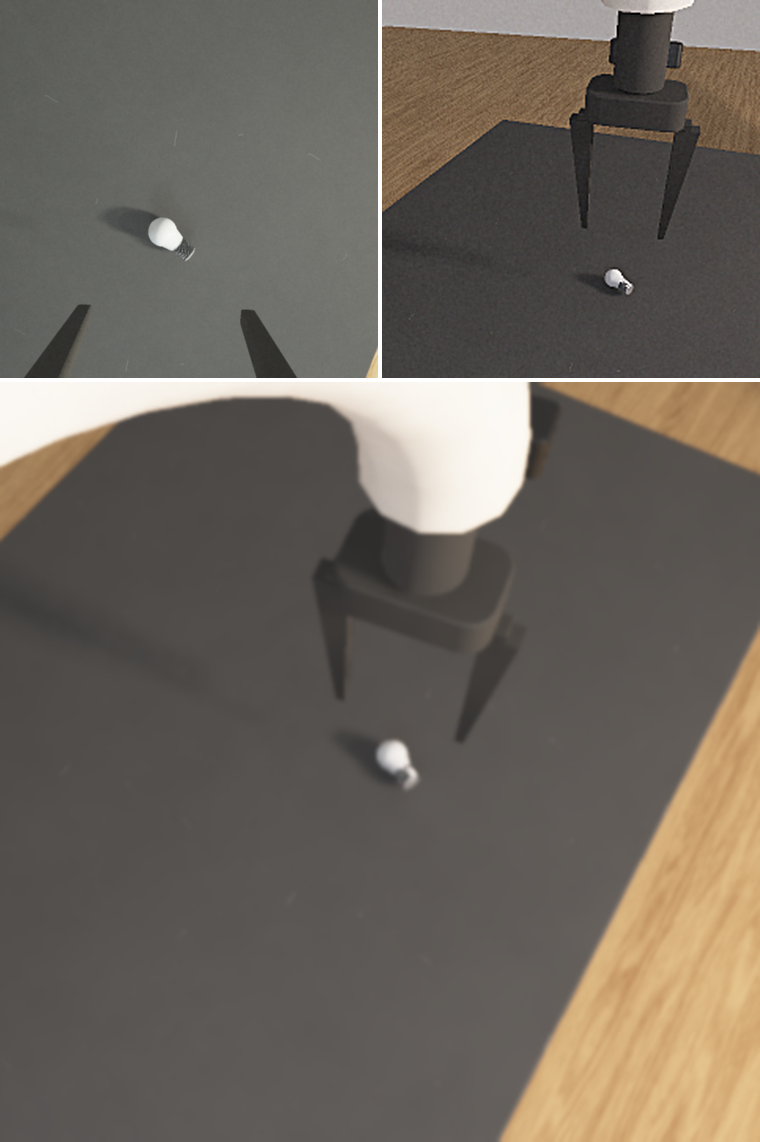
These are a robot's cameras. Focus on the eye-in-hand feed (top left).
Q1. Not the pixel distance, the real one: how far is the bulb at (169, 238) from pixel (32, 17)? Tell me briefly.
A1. Approximately 167 mm.

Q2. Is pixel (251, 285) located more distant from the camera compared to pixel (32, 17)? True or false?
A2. true

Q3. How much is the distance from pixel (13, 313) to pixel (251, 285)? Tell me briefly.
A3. Close to 182 mm.

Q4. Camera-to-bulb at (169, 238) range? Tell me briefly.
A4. Around 216 mm.

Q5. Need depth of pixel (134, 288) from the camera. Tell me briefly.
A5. It's 243 mm away.

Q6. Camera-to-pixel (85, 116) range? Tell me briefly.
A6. About 218 mm from the camera.

